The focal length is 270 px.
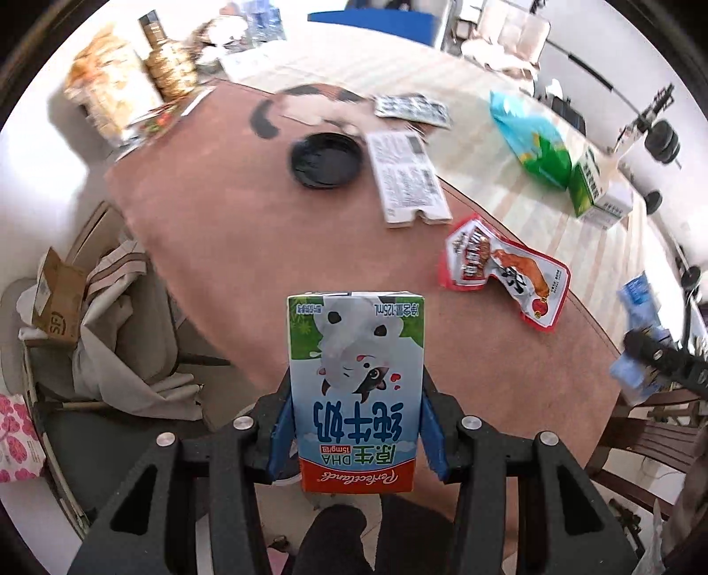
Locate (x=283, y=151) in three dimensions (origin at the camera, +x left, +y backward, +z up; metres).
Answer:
(0.105, -0.343, 0.214)

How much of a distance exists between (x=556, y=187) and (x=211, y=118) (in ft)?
2.077

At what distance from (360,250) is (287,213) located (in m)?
0.102

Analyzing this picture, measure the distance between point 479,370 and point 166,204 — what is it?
18.99 inches

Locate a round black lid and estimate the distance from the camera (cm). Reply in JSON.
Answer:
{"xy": [325, 159], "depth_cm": 33.2}

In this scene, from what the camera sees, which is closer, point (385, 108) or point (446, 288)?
point (446, 288)

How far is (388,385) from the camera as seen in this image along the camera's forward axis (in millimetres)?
91

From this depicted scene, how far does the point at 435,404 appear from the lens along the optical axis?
0.086 m

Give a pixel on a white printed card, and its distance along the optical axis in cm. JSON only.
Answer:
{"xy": [409, 177], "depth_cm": 32.7}

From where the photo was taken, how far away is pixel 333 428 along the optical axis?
0.297ft

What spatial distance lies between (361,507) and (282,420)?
103.0 cm

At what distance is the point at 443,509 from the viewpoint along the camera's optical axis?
23.9 centimetres

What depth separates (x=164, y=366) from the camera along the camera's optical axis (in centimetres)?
54.9

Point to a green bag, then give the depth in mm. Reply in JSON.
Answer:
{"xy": [536, 146], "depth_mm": 322}

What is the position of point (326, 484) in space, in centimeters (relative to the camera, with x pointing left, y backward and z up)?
(1.2, -8.9, -7.3)

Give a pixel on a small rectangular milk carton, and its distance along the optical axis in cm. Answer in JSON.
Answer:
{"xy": [356, 389], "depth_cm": 9.1}

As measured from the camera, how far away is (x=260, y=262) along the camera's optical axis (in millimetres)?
299

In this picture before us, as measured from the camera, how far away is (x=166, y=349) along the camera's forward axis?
557mm

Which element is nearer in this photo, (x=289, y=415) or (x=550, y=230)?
(x=289, y=415)

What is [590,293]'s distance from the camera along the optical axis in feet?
0.978
